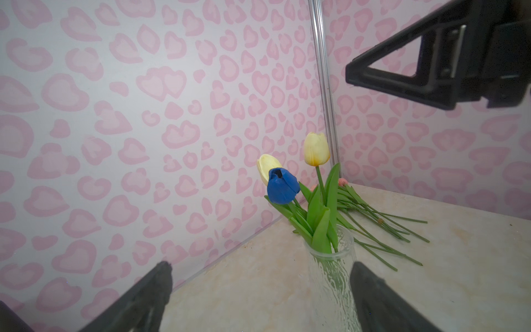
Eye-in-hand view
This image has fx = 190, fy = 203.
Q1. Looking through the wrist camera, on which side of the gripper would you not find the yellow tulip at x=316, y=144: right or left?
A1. left

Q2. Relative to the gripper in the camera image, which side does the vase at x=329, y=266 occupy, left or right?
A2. right

